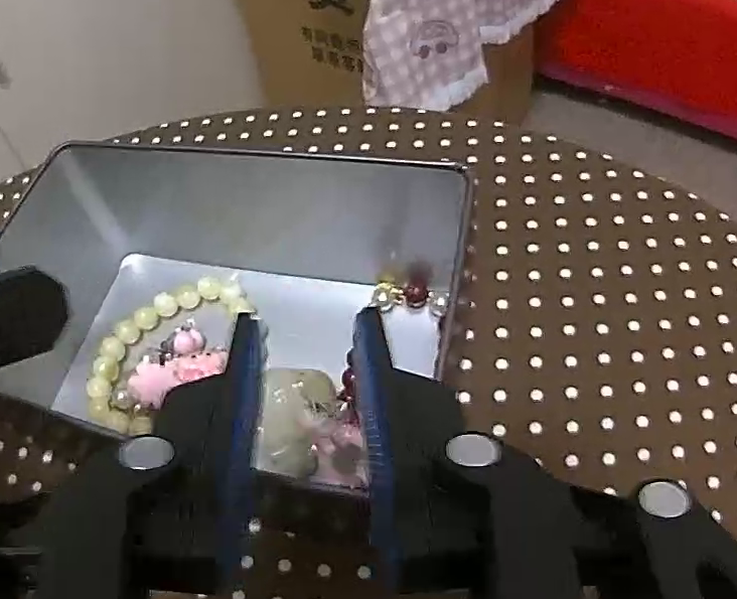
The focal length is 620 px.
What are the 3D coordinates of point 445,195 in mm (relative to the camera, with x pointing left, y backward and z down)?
(-22, -177, -29)

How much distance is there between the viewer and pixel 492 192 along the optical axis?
0.819 feet

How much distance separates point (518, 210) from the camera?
0.243 meters

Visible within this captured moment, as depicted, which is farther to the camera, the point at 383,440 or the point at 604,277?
the point at 604,277

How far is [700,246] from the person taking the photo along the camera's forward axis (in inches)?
8.69

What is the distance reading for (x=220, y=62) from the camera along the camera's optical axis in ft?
3.549

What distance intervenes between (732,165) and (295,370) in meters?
1.243

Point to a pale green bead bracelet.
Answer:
(152, 323)

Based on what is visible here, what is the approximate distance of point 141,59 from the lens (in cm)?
92.4

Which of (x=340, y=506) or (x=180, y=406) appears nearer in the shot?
(x=180, y=406)

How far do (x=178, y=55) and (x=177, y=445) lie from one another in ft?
3.443

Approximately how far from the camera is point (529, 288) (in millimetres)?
223

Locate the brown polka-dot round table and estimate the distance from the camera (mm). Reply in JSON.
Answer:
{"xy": [666, 323], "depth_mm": 208}

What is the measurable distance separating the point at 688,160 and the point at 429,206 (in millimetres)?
1194

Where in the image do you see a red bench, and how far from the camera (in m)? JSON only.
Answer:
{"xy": [716, 61], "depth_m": 0.982}

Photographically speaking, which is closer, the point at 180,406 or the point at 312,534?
the point at 180,406

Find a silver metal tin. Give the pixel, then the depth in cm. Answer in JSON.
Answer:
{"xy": [212, 202], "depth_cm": 20.5}

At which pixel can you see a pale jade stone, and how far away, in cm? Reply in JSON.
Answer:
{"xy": [293, 414], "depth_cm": 19.8}

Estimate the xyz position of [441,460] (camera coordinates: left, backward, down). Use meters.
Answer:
(-0.010, -0.083, 0.022)

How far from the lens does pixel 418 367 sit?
0.692 feet

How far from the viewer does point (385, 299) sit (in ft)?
0.727

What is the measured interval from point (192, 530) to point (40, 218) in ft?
0.521
